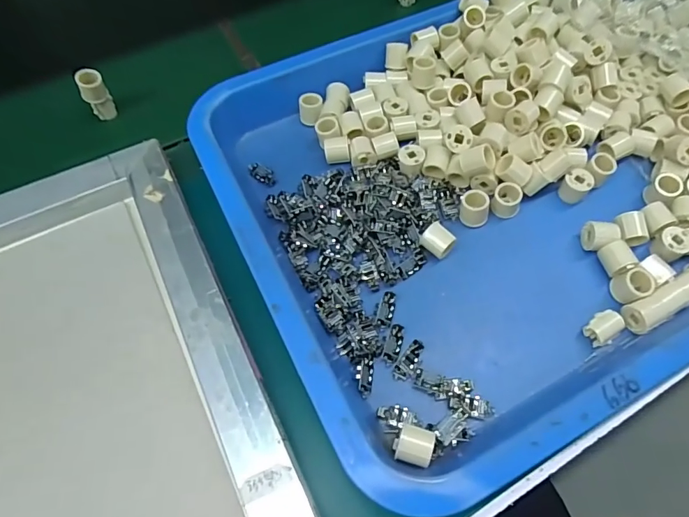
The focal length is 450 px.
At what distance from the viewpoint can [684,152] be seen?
0.31 meters

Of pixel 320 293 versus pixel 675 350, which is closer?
pixel 675 350

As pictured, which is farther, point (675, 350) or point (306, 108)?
point (306, 108)

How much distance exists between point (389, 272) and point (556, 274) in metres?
0.12

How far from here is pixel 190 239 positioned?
0.32m

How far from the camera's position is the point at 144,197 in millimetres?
337

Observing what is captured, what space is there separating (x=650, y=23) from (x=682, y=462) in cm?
105.9

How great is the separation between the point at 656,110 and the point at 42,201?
478 mm

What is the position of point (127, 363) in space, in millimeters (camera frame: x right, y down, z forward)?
(-186, 91, 407)

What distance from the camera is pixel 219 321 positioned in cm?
28.5

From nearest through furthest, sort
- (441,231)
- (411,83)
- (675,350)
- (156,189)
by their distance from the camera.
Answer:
1. (675,350)
2. (441,231)
3. (156,189)
4. (411,83)

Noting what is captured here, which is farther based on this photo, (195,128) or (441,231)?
(195,128)

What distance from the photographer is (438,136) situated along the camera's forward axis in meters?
0.34

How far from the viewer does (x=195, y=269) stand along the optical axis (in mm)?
304

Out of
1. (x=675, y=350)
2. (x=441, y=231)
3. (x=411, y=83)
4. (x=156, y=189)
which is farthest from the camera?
(x=411, y=83)

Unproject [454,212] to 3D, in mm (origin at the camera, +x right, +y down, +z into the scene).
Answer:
(80, -34, 324)

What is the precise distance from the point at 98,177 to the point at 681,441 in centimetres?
126.6

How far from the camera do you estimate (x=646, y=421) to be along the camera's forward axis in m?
1.06

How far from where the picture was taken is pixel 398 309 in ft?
0.97

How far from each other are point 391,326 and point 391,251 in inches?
2.09

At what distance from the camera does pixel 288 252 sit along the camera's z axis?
0.32 m

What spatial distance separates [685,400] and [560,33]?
102.1cm

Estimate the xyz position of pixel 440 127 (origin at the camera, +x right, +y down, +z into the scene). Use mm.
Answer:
(76, -103, 352)
